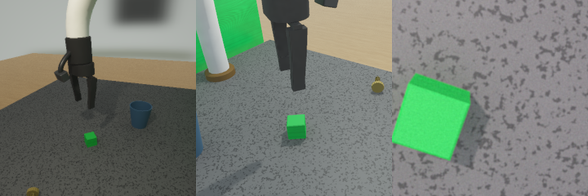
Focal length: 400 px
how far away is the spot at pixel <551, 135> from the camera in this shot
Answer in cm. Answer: 26.2 cm or so.
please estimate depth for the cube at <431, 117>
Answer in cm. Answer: It's about 21.8 cm away.
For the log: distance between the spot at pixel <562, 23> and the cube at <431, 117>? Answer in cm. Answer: roughly 9.8 cm
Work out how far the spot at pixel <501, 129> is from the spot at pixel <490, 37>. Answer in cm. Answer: approx 5.9 cm
